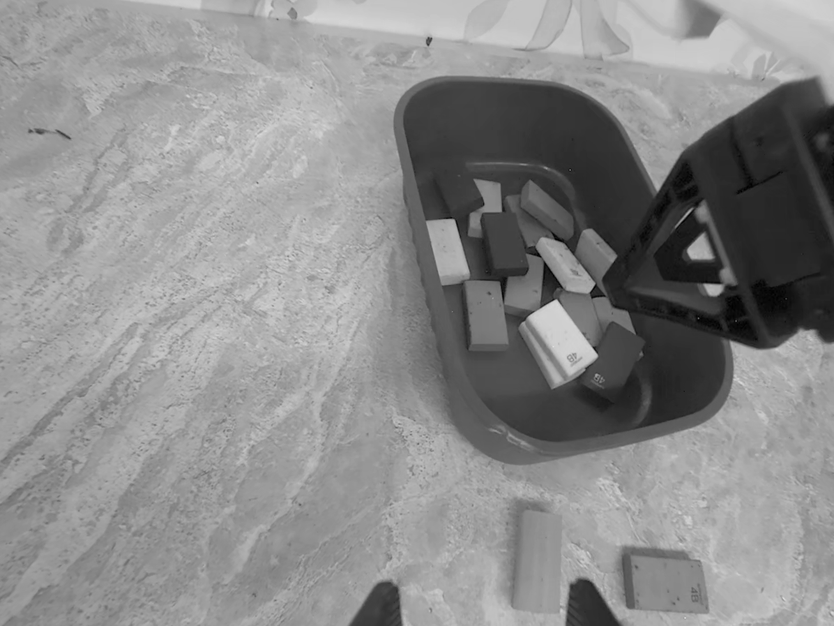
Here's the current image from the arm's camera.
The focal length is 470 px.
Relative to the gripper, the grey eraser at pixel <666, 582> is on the right.
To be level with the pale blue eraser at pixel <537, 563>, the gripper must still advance 101 millimeters.
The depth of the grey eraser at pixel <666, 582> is 254 millimeters.
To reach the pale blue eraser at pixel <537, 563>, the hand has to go right.
